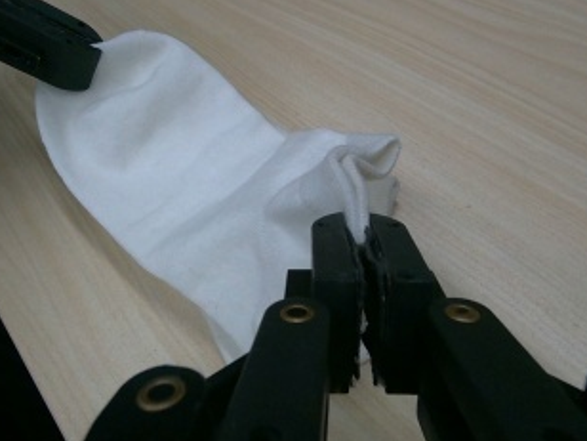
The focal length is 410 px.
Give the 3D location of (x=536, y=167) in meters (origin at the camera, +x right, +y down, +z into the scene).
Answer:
(0.100, -0.022, 0.163)

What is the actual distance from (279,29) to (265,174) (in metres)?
0.107

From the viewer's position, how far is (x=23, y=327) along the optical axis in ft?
0.568

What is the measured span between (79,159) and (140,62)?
50 millimetres

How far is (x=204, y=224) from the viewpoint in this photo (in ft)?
0.548

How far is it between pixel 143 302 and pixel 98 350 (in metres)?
0.024

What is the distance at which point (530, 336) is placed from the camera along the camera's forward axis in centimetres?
13.4

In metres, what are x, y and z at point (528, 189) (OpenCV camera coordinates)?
(0.094, -0.012, 0.159)

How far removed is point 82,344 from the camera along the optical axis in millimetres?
165

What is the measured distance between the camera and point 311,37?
22.5 centimetres

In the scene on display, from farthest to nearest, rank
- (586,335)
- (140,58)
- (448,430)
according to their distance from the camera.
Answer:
(140,58) → (586,335) → (448,430)

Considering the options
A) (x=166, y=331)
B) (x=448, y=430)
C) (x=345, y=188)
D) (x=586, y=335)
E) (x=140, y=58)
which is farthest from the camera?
(x=140, y=58)

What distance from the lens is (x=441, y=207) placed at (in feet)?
0.535

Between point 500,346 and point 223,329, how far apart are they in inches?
3.76

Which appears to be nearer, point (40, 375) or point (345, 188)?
point (345, 188)

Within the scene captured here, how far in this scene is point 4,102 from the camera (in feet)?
0.807

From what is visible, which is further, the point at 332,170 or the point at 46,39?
the point at 46,39

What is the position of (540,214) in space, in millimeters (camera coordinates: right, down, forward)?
(95, -2, 154)

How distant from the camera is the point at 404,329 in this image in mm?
75

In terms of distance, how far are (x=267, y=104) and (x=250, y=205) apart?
0.066m

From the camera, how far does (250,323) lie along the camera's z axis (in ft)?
0.447

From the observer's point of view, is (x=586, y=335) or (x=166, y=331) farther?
(x=166, y=331)

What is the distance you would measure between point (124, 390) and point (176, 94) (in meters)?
0.154
